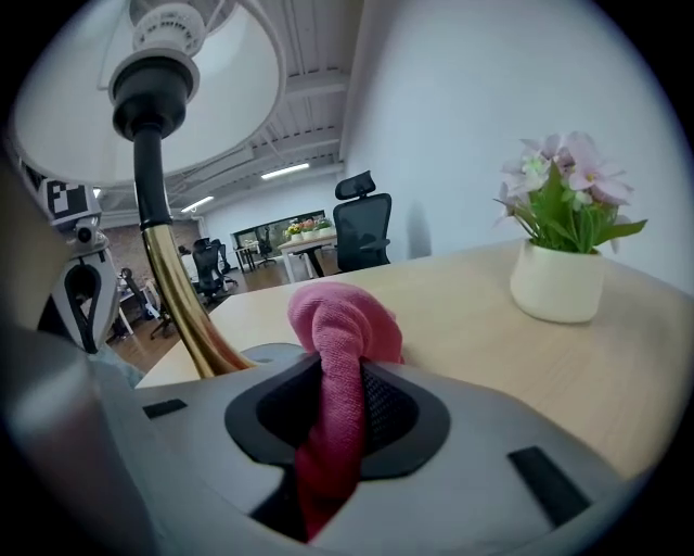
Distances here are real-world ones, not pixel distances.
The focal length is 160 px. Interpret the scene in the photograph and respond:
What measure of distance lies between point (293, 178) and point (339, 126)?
73.88 inches

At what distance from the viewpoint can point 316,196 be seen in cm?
441.6

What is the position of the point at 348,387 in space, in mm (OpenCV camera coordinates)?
(4, 64, 83)

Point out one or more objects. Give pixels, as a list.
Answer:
- potted flower [555, 283]

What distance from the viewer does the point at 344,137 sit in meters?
2.969

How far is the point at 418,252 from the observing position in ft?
4.440

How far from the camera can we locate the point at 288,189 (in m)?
4.230

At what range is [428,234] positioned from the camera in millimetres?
1116

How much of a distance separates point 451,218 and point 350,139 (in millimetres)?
3070

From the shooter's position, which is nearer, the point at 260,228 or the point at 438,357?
the point at 438,357

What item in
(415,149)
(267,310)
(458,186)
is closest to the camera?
(267,310)

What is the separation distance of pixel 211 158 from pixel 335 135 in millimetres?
2812

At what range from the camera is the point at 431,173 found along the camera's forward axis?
0.898 m

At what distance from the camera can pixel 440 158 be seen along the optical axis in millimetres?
755

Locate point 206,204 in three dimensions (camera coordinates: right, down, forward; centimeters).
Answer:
(-418.0, -219.0, 393.7)

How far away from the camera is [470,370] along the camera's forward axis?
11.6 cm

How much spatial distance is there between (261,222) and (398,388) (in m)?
5.214

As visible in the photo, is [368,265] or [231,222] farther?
[231,222]
